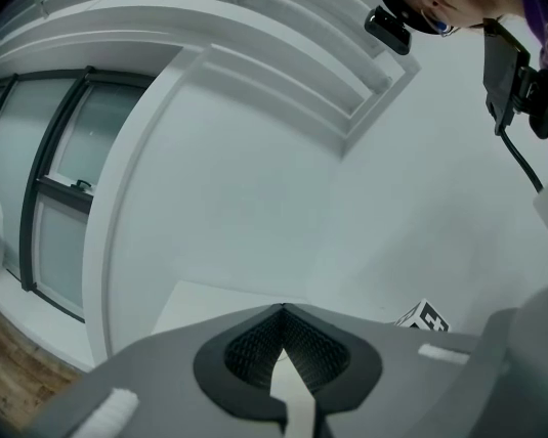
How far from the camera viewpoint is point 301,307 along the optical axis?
0.09 meters

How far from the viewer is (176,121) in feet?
1.81

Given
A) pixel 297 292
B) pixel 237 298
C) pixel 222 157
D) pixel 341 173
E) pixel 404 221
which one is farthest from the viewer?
pixel 341 173

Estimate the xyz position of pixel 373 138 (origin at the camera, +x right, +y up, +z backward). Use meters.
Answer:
(0.506, 0.430, -0.670)

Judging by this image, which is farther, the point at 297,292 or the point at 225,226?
the point at 297,292

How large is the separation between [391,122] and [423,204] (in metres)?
0.48

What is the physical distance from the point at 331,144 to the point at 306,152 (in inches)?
7.52

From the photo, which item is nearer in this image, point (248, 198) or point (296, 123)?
point (248, 198)

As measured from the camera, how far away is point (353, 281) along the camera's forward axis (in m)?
0.53

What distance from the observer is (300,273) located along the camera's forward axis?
733 mm

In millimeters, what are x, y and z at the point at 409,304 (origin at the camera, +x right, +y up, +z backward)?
(407, -255, -327)

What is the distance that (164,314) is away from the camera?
313 mm

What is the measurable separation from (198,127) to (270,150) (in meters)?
0.33

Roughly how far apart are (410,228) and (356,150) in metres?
0.55

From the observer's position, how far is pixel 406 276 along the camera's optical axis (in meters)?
0.37

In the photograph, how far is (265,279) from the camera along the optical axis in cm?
66.9

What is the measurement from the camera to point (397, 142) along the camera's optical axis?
528 millimetres

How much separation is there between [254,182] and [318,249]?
1.499 feet

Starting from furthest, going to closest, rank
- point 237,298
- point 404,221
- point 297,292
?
1. point 297,292
2. point 237,298
3. point 404,221

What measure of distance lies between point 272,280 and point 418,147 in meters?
0.84

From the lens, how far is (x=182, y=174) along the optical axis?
0.56 metres

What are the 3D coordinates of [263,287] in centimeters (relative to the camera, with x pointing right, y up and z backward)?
(-5.0, -31.0, -66.4)

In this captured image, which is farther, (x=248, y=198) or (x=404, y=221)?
(x=248, y=198)
